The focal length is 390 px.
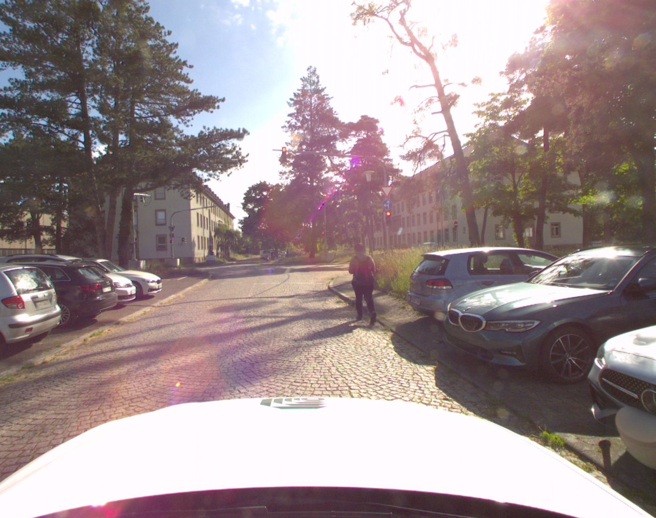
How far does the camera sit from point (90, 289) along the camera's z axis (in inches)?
326

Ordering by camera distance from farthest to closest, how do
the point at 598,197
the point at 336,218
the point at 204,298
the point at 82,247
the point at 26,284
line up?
the point at 82,247
the point at 336,218
the point at 598,197
the point at 204,298
the point at 26,284

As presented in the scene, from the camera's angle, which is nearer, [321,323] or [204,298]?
[321,323]

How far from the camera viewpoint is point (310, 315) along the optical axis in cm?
948

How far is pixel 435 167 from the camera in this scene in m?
25.4

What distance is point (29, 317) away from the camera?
19.5ft

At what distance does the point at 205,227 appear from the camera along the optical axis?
212ft

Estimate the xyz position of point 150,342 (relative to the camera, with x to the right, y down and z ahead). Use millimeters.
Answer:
(-3249, 1486, 6894)

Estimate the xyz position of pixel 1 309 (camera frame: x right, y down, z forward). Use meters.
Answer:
(-5.04, 0.77, 5.58)

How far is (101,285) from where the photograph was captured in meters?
8.63

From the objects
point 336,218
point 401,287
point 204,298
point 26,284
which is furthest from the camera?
point 336,218

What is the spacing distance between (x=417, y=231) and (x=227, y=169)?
58.4 meters

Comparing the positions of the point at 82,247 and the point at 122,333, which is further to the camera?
the point at 82,247

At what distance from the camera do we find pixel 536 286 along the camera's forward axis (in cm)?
559

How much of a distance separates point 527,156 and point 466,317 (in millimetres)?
29275

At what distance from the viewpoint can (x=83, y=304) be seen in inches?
322

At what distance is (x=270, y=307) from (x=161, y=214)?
47.6m

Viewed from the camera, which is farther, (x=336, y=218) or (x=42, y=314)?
(x=336, y=218)

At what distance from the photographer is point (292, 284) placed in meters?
18.1

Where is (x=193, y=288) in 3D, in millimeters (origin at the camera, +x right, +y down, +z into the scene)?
(-6620, 1402, 18715)

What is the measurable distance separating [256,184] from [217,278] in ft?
141

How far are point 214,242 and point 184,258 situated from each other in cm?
2210

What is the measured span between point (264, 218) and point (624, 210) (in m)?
46.4
